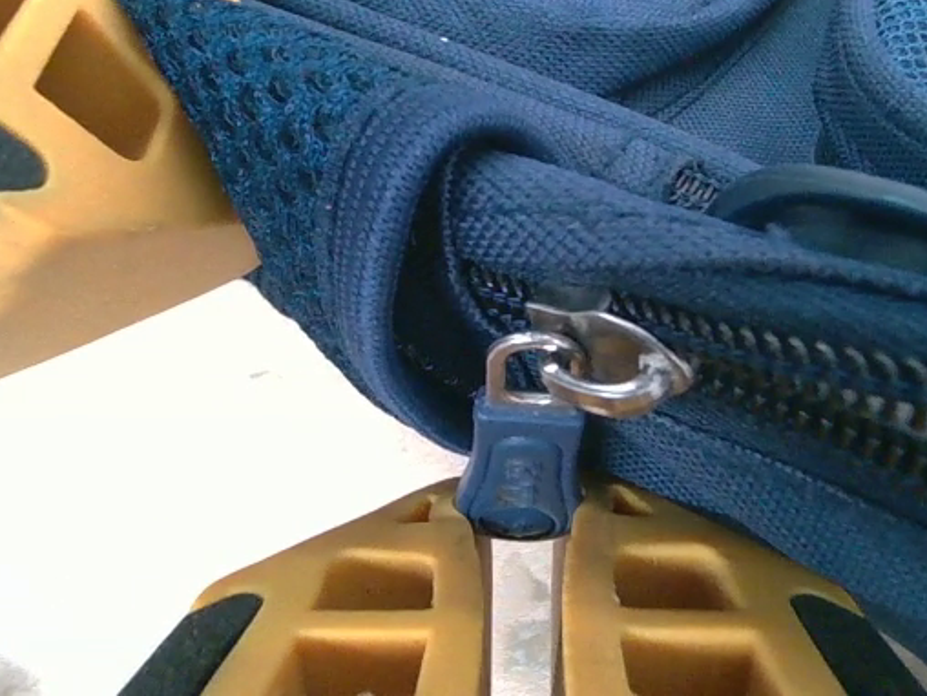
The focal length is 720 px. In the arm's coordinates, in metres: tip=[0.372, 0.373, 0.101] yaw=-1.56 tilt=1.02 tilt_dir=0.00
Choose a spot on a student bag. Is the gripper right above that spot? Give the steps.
Student bag: pixel (818, 258)
Where the gripper would land: (526, 512)
Offset right in the image: about 0.021 m
Offset up in the image: about 0.006 m
Image right, in the arm's axes = (cos(yaw), sin(yaw)) = (cos(-1.56), sin(-1.56)) = (0.011, -1.000)
Image up, in the arm's axes = (-sin(yaw), cos(yaw)) = (1.000, 0.011)
Move = offset right * image right + offset up * image up = 0.021 * (0.011, -1.000) + 0.006 * (1.000, 0.011) = (0.006, -0.021) m
Goal = tip + move = (0.372, 0.373) + (0.006, -0.021) = (0.378, 0.352) m
Length of the move = sqrt(0.006^2 + (-0.021)^2) = 0.022 m
Lined up (within 0.02 m)? 0.022 >= 0.02, so no
